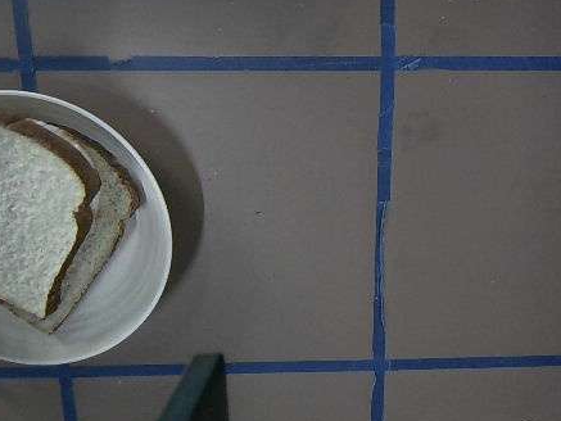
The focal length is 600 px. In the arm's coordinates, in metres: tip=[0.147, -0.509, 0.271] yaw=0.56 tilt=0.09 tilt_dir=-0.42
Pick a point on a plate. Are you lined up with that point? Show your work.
Plate: pixel (127, 289)
Going straight down, the gripper lands at: (357, 158)
Offset right in the picture ≈ -0.171 m
Offset up in the picture ≈ -0.092 m
Picture right, in the arm's axes = (cos(yaw), sin(yaw)) = (cos(0.56), sin(0.56)) = (0.847, 0.531)
Picture up, in the arm's axes = (-sin(yaw), cos(yaw)) = (-0.531, 0.847)
Move = offset right × picture right + offset up × picture up = -0.171 × (0.847, 0.531) + (-0.092) × (-0.531, 0.847) = (-0.096, -0.169) m
Target = tip + move = (0.147, -0.509) + (-0.096, -0.169) = (0.051, -0.678) m
Length of the move = √((-0.096)² + (-0.169)²) = 0.194 m
Lined up (within 0.02 m)? 0.194 ≥ 0.02, so no
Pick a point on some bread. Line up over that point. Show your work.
Bread: pixel (21, 188)
Going straight down, the gripper lands at: (357, 158)
Offset right in the picture ≈ -0.215 m
Offset up in the picture ≈ -0.002 m
Picture right, in the arm's axes = (cos(yaw), sin(yaw)) = (cos(0.56), sin(0.56)) = (0.847, 0.531)
Picture up, in the arm's axes = (-sin(yaw), cos(yaw)) = (-0.531, 0.847)
Move = offset right × picture right + offset up × picture up = -0.215 × (0.847, 0.531) + (-0.002) × (-0.531, 0.847) = (-0.181, -0.116) m
Target = tip + move = (0.147, -0.509) + (-0.181, -0.116) = (-0.034, -0.625) m
Length of the move = √((-0.181)² + (-0.116)²) = 0.215 m
Lined up before the move (within 0.02 m)? 0.215 ≥ 0.02, so no
